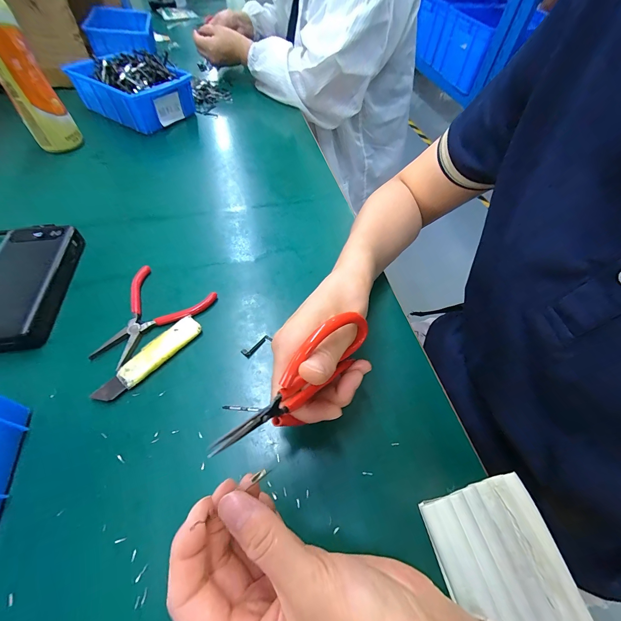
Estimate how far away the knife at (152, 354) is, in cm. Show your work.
Opposite edges: (96, 400), (195, 319)
Physical size parallel to the image plane ≈ 12.1 cm
Apparent size = √((195 − 96)² + (400 − 319)²) = 128 px
Focal length ≈ 290 px
Distance from the camera = focal length × physical size / apparent size = 290 × 12.1 / 128 = 27.4 cm
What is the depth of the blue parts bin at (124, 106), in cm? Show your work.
Opposite edges: (62, 68), (192, 80)
Physical size parallel to the image plane ≈ 24.6 cm
Apparent size = √((192 − 62)² + (80 − 68)²) = 131 px
Distance from the camera = focal length × physical size / apparent size = 290 × 24.6 / 131 = 54.5 cm
